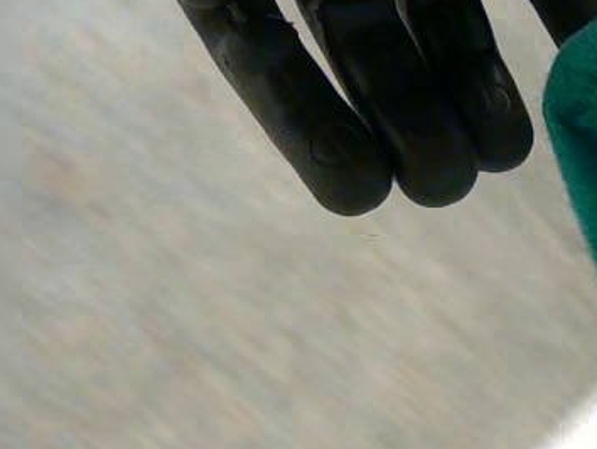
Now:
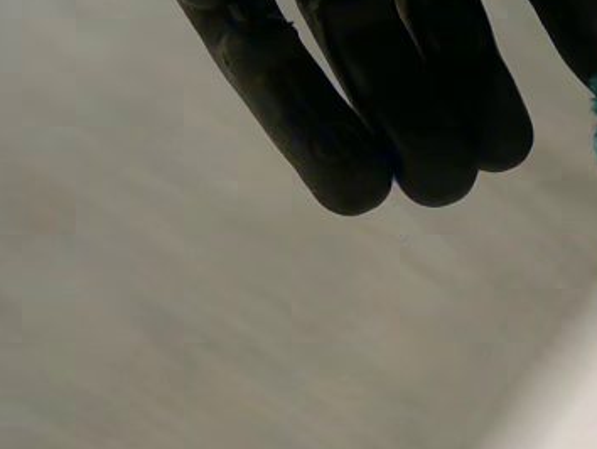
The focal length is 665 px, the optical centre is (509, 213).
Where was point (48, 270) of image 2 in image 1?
[39, 241]
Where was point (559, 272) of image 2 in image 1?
[552, 314]
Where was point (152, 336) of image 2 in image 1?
[133, 322]
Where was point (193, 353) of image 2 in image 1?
[171, 345]
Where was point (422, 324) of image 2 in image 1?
[406, 348]
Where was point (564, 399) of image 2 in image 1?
[538, 443]
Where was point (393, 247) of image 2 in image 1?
[389, 266]
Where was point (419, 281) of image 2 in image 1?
[410, 303]
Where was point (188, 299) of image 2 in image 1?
[174, 289]
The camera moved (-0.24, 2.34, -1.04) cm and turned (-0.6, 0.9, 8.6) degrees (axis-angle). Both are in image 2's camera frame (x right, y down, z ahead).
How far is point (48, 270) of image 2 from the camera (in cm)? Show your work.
Same point in image 1: (39, 241)
Lens distortion: too large to triangulate
Depth by eye ≈ 45.8 cm
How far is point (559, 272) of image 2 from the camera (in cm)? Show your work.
Same point in image 1: (552, 314)
Lens distortion: small
With the camera's turn undone = (552, 314) rotated by (0.6, -0.9, -8.6) degrees = (556, 300)
Parallax in y = 300 - 272 = 28 px
Pixels from centre = 300 - 213 = 87 px
Depth = (focal length × move down - pixels from centre × move ahead) / parallax = (665 × 2.34 - 87 × (-1.04)) / 28 = (1556.1 - (-90.48)) / 28 = 1646.58 / 28 = 58.8 cm
